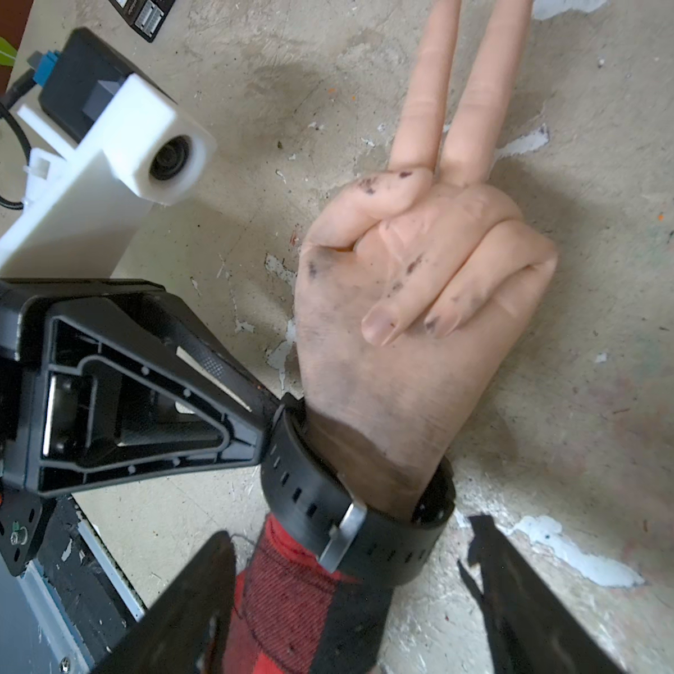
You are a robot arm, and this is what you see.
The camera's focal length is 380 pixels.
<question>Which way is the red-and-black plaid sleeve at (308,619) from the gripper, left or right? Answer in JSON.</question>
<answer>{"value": "left"}</answer>
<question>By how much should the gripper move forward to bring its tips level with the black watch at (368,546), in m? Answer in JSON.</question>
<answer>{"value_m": 0.012}</answer>
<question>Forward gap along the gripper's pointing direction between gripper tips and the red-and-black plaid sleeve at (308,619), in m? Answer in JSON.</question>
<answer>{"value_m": 0.007}</answer>
